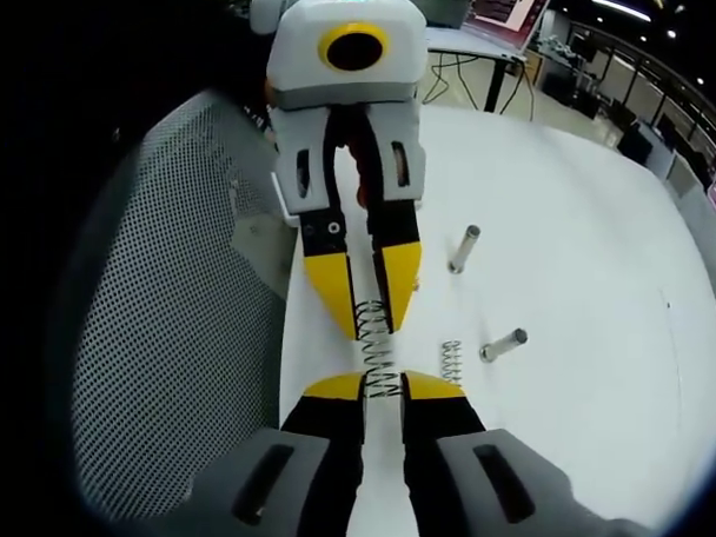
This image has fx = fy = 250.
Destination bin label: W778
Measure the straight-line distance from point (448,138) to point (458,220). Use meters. Approx. 0.193 metres.
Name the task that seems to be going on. Handling a spring with two grippers
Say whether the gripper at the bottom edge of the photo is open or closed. Slightly open, around a spring
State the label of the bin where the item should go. W778
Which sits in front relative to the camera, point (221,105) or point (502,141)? Point (221,105).
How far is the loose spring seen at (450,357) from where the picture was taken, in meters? Approx. 0.188 metres.
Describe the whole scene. Two grippers with yellow tips meet at a coiled metal spring above a round white table. Another spring and a couple of metal pins are on the table nearby. A grey mesh surface is on the left, and a room with desks and a screen is in the background.
